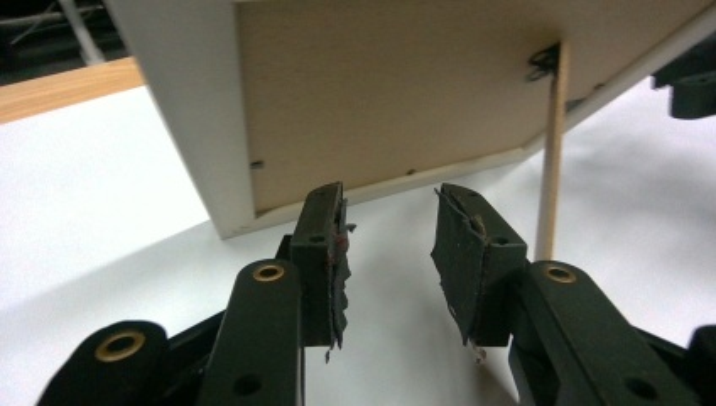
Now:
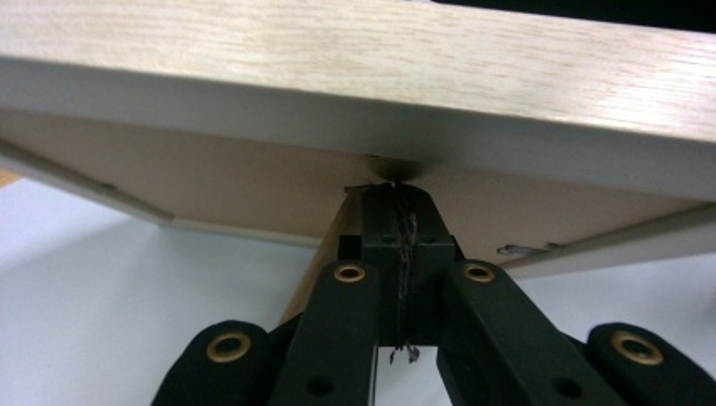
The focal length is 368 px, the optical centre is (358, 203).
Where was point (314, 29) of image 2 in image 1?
out of view
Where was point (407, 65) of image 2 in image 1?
out of view
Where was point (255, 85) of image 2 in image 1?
out of view
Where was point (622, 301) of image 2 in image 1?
[651, 232]
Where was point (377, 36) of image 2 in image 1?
out of view
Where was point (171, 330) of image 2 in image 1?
hidden
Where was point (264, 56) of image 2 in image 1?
out of view
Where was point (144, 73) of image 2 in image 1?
out of view
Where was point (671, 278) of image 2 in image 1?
[696, 222]
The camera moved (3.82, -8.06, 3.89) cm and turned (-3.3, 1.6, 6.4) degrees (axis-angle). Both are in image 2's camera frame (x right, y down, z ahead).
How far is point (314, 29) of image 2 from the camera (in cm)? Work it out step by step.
In image 1: out of view, so can't triangulate
Estimated depth ≈ 5.8 cm
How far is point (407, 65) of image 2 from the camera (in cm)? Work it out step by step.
In image 1: out of view, so can't triangulate
Estimated depth ≈ 5.7 cm
